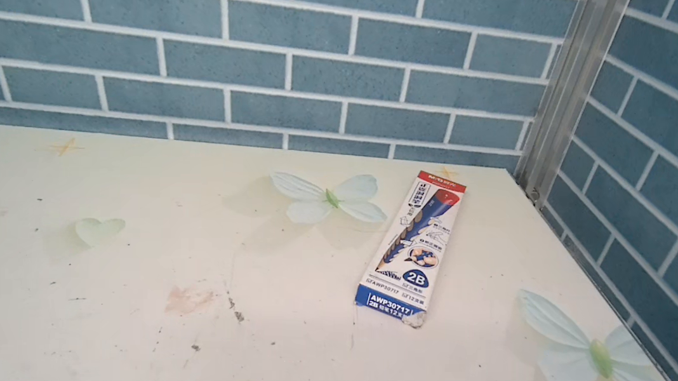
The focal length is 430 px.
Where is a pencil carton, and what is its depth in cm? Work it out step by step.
Position in the image: (404, 267)
Edge pixels: (385, 236), (443, 257)
Apparent size = √((443 − 385)² + (257 − 236)²) = 62 px
True size ≈ 4.7 cm
Depth = focal length × true size ÷ apparent size = 430 × 4.7 ÷ 62 = 32.6 cm
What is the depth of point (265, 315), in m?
0.277
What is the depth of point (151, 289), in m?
0.282
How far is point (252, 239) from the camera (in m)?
0.338
